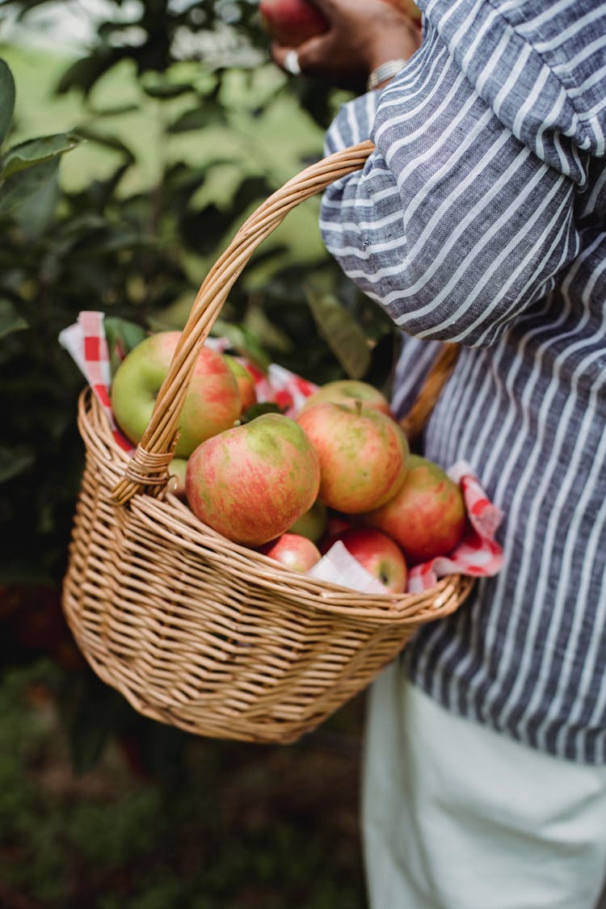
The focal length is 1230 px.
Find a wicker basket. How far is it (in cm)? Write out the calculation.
Pixel: (209, 583)
Edges: (232, 738), (241, 229)
Apparent span = sqrt((241 - 232)**2 + (738 - 229)**2) = 509 px
Physical span ~ 29.9 cm
Depth = focal length * physical span / apparent span = 1230 * 29.9 / 509 = 72.3 cm
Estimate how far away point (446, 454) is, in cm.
83.5
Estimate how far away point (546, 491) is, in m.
0.756
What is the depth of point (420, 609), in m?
0.718
